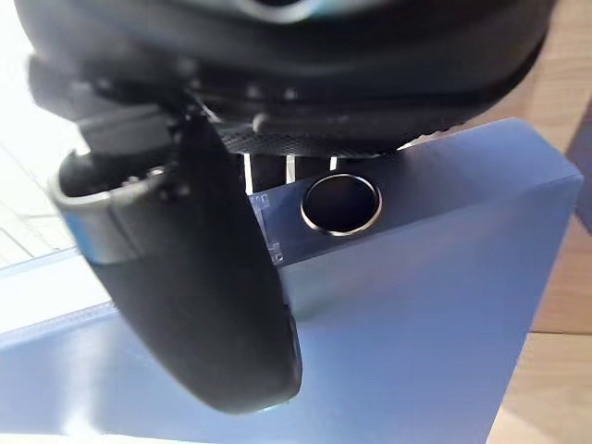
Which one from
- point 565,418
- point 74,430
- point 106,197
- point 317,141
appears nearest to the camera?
point 106,197

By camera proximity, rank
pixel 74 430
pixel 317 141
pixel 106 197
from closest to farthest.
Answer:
1. pixel 106 197
2. pixel 317 141
3. pixel 74 430

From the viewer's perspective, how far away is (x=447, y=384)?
13.8 centimetres

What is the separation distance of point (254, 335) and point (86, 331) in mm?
52

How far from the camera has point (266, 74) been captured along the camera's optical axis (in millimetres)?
49

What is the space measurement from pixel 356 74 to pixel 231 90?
23 millimetres

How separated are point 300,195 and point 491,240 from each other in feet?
0.20

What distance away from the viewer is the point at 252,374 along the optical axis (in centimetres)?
7.2

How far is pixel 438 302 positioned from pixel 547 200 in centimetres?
4.6

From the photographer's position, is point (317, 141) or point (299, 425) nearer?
point (317, 141)

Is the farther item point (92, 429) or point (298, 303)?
point (92, 429)

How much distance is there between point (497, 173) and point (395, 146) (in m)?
0.03

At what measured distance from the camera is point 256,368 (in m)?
0.07

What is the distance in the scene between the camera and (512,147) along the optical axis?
84 mm

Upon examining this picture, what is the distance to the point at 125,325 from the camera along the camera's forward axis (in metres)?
0.08

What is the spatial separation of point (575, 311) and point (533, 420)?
17.0 centimetres

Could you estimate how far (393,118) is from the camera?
0.198ft

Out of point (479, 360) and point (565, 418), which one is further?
point (565, 418)

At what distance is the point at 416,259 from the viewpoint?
0.280ft

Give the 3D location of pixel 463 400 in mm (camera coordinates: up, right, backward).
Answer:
(-96, 87, -150)

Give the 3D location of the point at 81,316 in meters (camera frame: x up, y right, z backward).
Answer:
(-0.026, -0.062, -0.078)

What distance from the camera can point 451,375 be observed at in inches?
5.28

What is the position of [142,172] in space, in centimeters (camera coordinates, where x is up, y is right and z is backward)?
(0.9, -2.8, -5.0)
